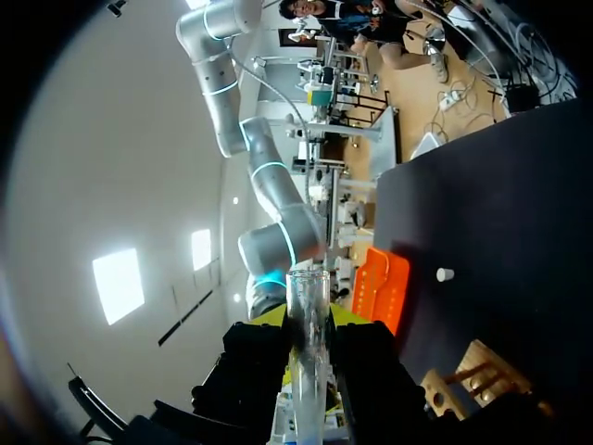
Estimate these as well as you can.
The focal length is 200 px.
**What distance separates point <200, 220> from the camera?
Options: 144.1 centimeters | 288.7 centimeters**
288.7 centimeters

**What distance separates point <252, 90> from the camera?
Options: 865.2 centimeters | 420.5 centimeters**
420.5 centimeters

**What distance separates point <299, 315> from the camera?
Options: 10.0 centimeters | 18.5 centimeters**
10.0 centimeters

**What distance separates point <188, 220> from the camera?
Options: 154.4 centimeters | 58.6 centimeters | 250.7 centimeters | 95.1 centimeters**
250.7 centimeters

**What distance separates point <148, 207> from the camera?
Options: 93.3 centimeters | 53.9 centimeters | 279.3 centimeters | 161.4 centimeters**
161.4 centimeters

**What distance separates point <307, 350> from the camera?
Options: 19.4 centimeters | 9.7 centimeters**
9.7 centimeters

